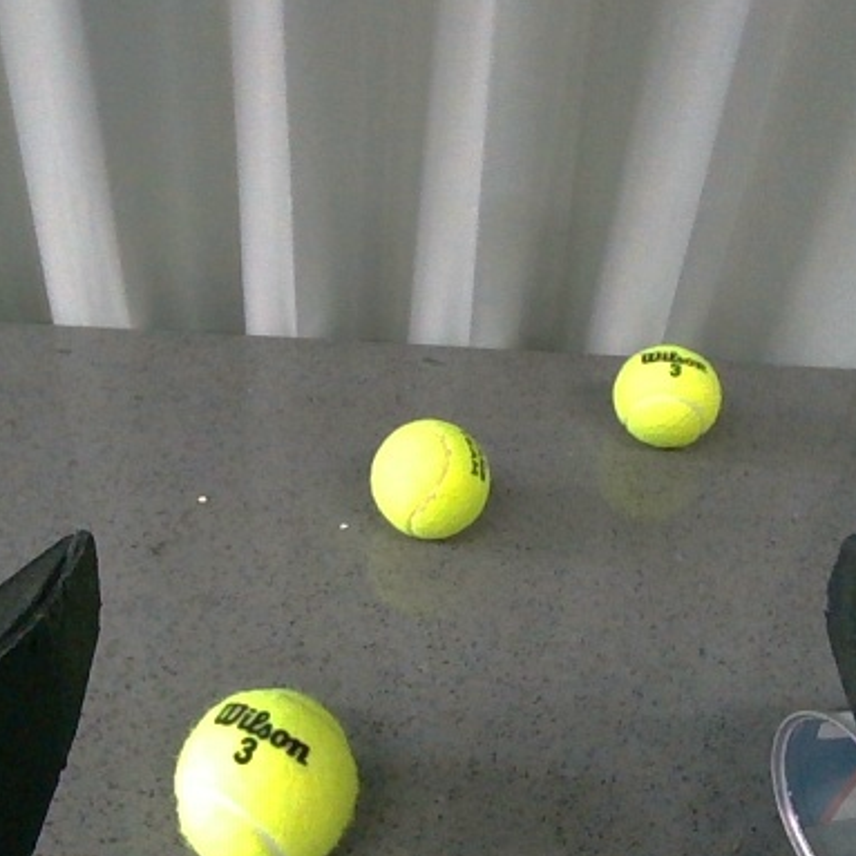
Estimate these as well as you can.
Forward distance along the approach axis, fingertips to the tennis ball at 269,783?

4.8 inches

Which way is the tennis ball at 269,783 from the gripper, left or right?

left

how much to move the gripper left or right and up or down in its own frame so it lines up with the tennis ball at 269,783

1.8 inches left, 8.2 inches down

